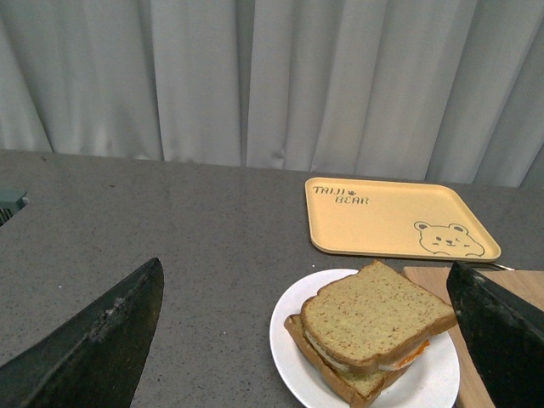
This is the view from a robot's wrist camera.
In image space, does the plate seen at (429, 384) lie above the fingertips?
no
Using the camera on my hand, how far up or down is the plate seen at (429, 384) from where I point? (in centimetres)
down by 25.1 centimeters
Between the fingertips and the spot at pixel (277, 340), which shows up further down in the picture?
the spot at pixel (277, 340)
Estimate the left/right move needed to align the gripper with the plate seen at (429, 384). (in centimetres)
right by 14.9 centimeters
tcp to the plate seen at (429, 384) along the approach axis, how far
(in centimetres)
12.6 centimeters
